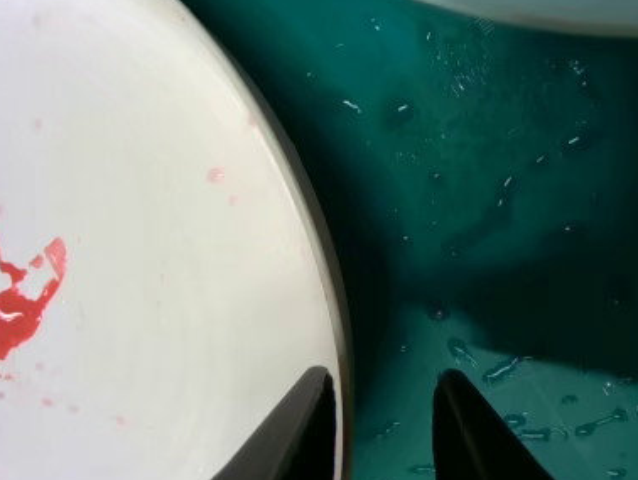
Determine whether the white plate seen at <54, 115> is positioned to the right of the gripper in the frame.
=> No
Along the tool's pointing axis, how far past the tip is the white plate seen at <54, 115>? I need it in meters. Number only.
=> 0.051
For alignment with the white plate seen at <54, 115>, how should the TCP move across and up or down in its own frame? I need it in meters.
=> 0.076 left; 0.036 up
